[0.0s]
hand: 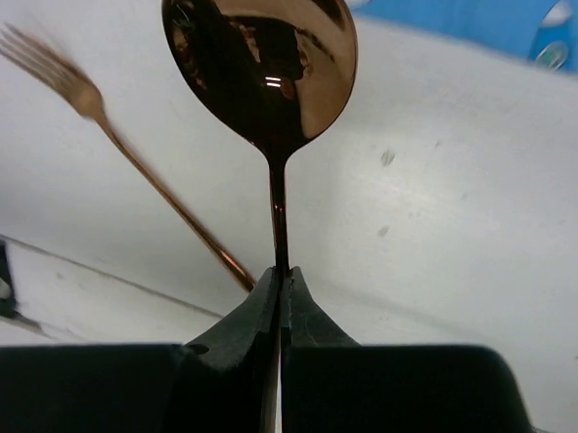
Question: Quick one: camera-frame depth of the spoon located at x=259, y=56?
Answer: In camera coordinates, the spoon located at x=259, y=56 has a depth of 11 centimeters.

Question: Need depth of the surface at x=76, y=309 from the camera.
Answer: Relative to the camera, the surface at x=76, y=309 sits at a depth of 33 centimeters.

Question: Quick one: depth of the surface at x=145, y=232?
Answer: The depth of the surface at x=145, y=232 is 28 centimeters.

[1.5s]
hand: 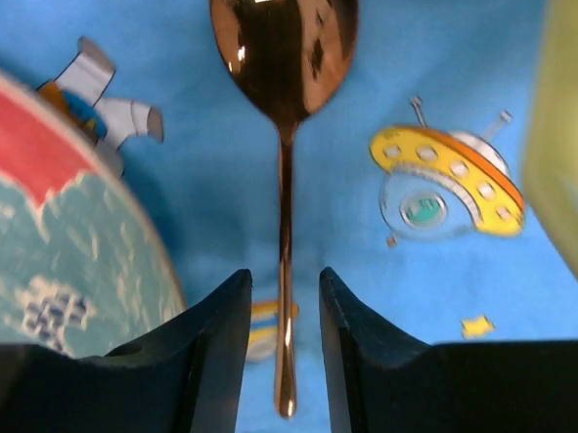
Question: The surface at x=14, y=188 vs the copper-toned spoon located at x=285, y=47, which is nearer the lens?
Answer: Between the surface at x=14, y=188 and the copper-toned spoon located at x=285, y=47, the one that comes first in depth is the copper-toned spoon located at x=285, y=47.

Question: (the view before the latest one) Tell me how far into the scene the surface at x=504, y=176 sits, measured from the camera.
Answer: Looking through the camera, the surface at x=504, y=176 is about 20 centimeters away.

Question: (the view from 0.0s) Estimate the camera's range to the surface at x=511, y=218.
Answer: Along the camera's viewing axis, the surface at x=511, y=218 is 21 centimeters out.

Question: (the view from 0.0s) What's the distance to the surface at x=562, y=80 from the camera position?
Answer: The surface at x=562, y=80 appears at a camera distance of 17 centimeters.

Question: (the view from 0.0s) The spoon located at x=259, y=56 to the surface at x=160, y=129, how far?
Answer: The spoon located at x=259, y=56 and the surface at x=160, y=129 sit about 14 centimeters from each other.

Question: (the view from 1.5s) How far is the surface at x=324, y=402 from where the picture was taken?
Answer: The camera sees the surface at x=324, y=402 at a depth of 20 centimeters.

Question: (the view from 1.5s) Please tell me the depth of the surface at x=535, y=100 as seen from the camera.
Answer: In camera coordinates, the surface at x=535, y=100 has a depth of 12 centimeters.

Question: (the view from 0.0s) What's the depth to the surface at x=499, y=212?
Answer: The camera sees the surface at x=499, y=212 at a depth of 21 centimeters.

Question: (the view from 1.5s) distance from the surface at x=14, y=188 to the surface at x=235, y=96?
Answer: The surface at x=14, y=188 and the surface at x=235, y=96 sit about 9 centimeters from each other.

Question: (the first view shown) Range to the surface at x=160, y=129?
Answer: By my estimate, the surface at x=160, y=129 is 23 centimeters from the camera.

